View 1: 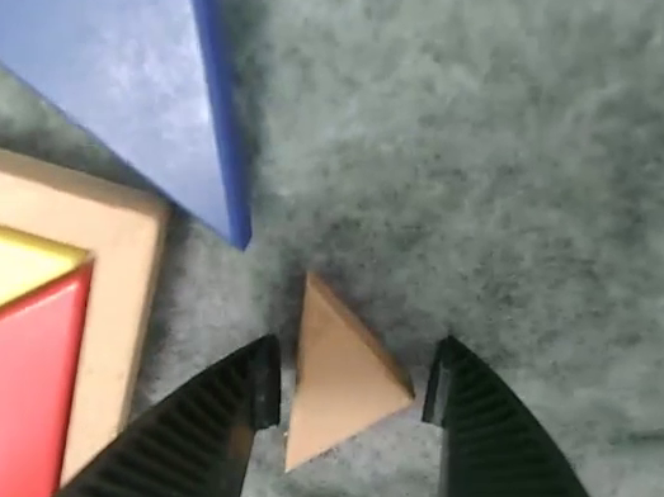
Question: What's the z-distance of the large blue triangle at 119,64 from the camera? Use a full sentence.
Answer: From the lens, the large blue triangle at 119,64 is about 84 mm away.

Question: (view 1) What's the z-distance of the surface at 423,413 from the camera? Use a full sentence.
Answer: Looking through the camera, the surface at 423,413 is about 113 mm away.

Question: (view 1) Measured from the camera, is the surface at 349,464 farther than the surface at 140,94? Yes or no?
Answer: yes

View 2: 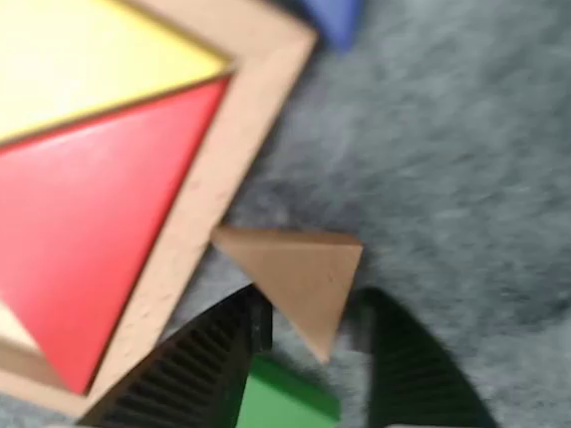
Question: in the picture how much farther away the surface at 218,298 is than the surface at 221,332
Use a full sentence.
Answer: The depth of the surface at 218,298 minus the depth of the surface at 221,332 comes out to 20 mm.

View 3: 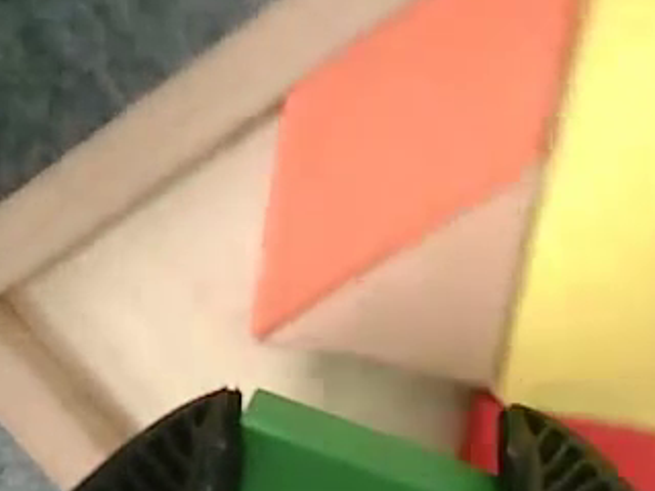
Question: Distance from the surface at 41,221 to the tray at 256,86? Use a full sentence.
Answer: distance from the tray at 256,86 to the surface at 41,221 is roughly 36 mm

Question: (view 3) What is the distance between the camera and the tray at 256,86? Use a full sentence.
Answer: Measured from the camera, the tray at 256,86 is 125 mm away.

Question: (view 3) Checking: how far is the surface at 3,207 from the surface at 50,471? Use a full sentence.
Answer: distance from the surface at 3,207 to the surface at 50,471 is roughly 41 mm

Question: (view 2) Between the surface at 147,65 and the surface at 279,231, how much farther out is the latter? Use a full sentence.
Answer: Along the optical axis, the surface at 279,231 is offset behind the surface at 147,65 by 26 mm.

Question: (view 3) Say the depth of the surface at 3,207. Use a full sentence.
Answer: The surface at 3,207 is at a depth of 131 mm.

